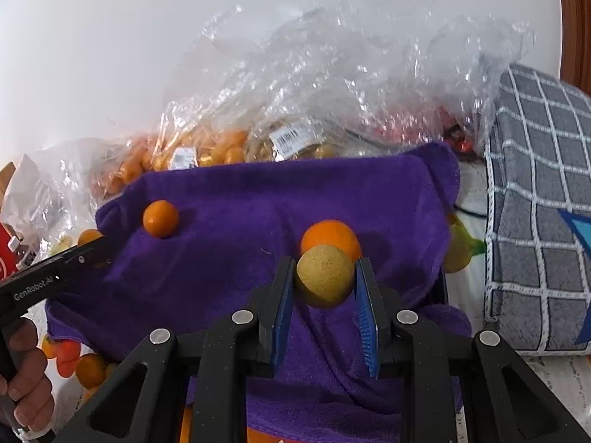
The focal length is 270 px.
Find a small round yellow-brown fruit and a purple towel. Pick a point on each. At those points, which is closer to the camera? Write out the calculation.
Small round yellow-brown fruit: pixel (325, 270), depth ≈ 10.6 cm
Purple towel: pixel (246, 216), depth ≈ 25.5 cm
Comparison: 10.6 < 25.5
Closer: small round yellow-brown fruit
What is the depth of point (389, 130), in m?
0.28
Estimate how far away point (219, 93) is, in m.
0.34
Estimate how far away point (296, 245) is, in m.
0.21
